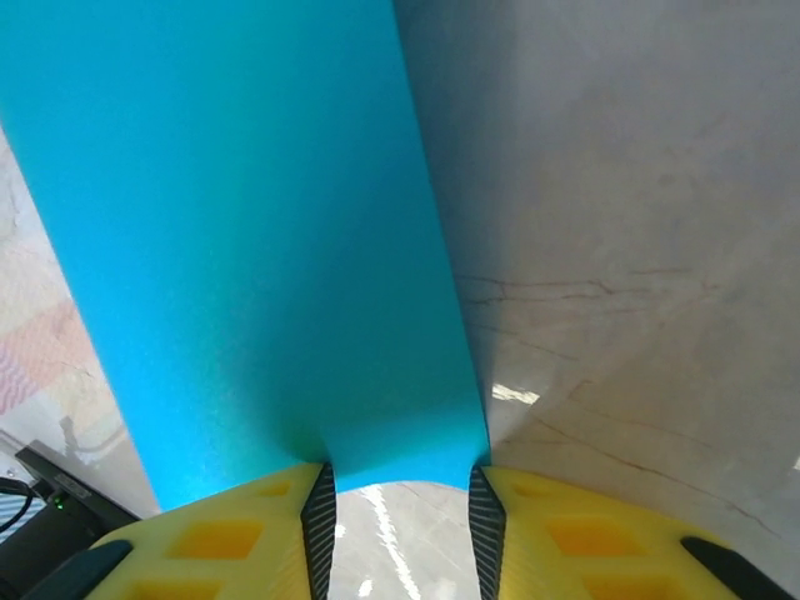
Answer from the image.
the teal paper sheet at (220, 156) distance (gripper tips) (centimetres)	6.6
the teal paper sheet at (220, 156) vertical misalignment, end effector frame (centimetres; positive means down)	-6.0
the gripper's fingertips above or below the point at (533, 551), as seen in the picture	above
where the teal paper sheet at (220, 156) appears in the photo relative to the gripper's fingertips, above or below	above
